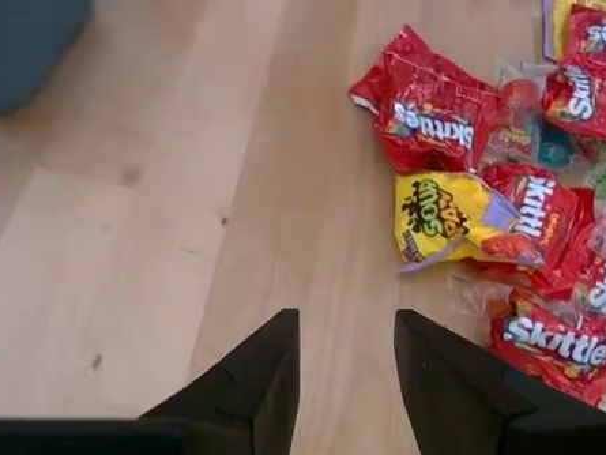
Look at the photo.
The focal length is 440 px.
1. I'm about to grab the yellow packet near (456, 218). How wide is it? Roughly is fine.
4 centimeters
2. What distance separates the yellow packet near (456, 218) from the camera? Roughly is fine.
22 centimeters
